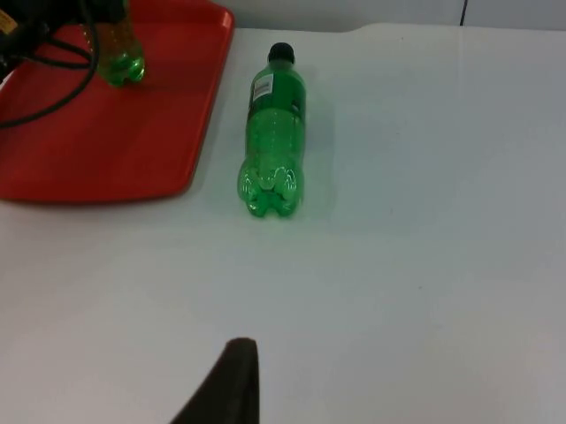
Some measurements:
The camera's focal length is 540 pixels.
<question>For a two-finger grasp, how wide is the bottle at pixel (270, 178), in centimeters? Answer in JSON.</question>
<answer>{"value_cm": 5.7}</answer>
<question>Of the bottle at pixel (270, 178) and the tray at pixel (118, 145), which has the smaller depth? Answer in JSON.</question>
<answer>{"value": "bottle"}</answer>
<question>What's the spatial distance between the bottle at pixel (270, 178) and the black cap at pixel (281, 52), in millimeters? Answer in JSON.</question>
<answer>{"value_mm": 205}</answer>
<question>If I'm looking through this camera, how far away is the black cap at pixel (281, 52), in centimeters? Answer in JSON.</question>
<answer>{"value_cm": 61.3}</answer>
